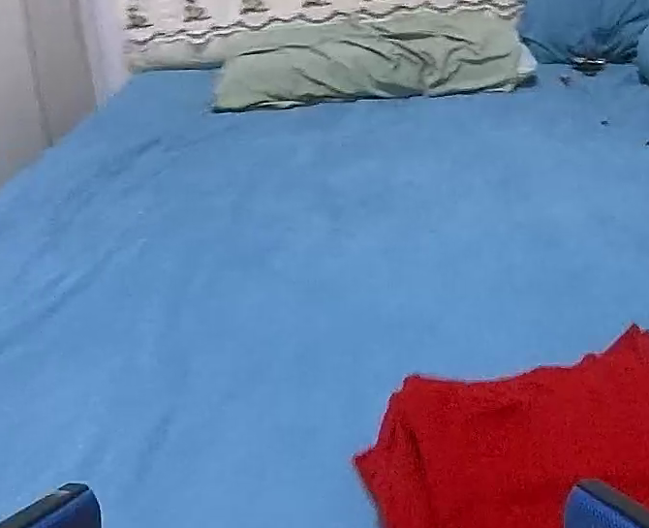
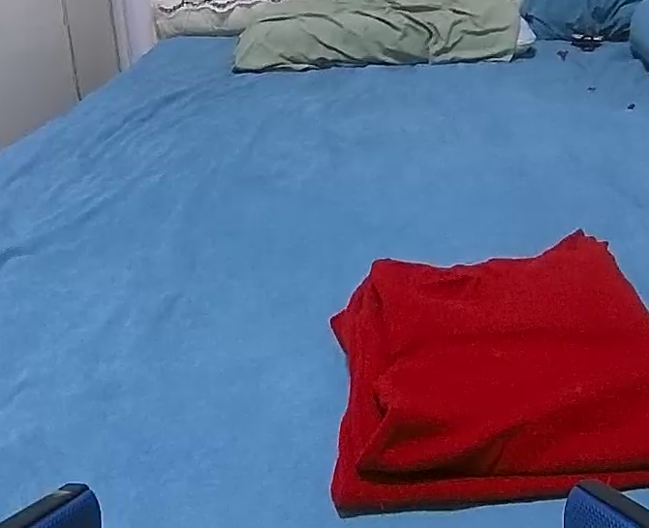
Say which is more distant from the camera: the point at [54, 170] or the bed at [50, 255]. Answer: The point at [54, 170]
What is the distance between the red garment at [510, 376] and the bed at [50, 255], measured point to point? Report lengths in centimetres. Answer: 51.1 centimetres
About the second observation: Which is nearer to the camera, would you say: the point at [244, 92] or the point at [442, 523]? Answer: The point at [442, 523]
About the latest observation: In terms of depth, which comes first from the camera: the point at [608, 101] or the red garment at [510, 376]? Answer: The red garment at [510, 376]
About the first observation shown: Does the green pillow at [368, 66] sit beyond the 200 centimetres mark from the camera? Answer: Nope
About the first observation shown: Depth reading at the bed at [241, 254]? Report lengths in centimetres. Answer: 77.9 centimetres
